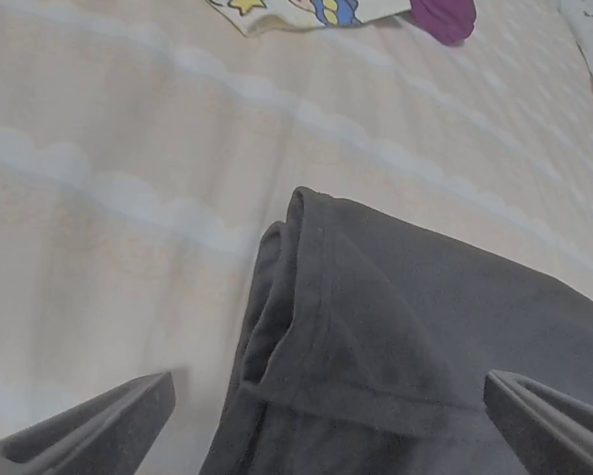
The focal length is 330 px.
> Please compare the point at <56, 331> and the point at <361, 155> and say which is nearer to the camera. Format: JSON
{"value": "point at <56, 331>"}
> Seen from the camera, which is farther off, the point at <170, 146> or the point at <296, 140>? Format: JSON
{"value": "point at <296, 140>"}
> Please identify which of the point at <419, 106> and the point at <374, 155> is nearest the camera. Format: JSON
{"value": "point at <374, 155>"}
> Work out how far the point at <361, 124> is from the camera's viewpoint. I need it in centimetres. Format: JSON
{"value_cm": 18.0}
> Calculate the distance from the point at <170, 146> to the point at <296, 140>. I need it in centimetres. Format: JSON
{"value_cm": 5.9}
